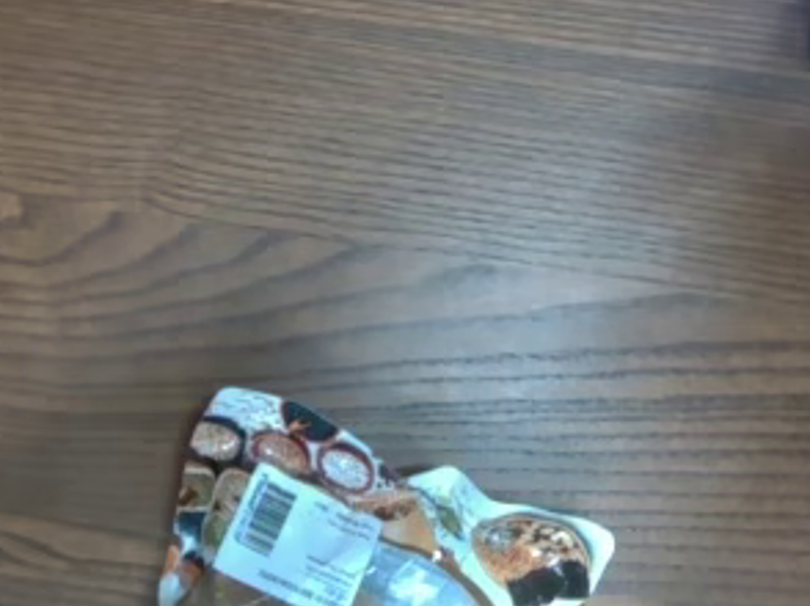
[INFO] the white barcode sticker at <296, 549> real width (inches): 1.9
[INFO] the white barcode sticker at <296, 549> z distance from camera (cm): 30.5
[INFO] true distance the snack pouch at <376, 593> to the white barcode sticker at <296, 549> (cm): 3.1
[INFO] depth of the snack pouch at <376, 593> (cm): 30.3
